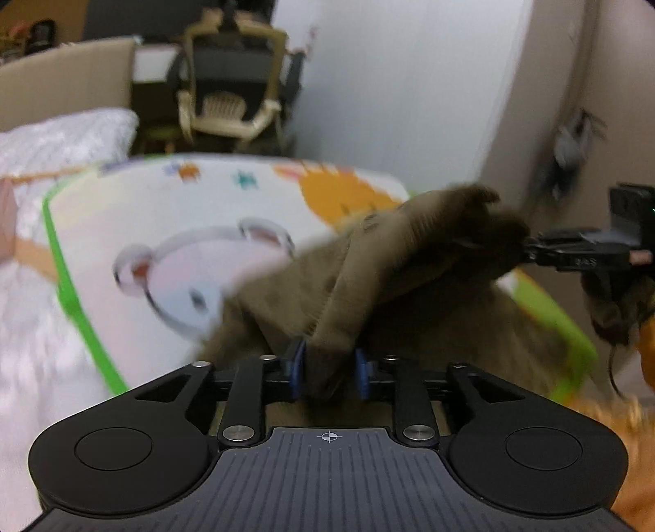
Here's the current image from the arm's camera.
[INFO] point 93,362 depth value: 7.7 inches
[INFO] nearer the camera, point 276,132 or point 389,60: point 389,60
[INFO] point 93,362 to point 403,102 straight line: 47.3 inches
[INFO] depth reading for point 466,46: 28.5 inches
